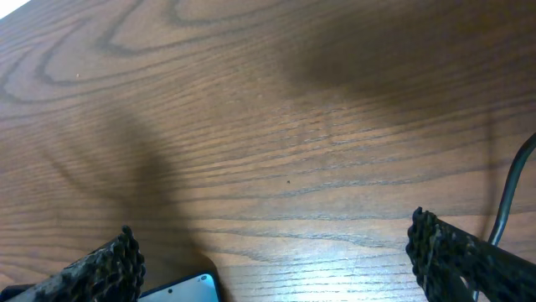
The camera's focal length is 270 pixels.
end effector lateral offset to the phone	left: 60 mm
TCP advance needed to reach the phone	86 mm
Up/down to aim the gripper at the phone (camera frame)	down
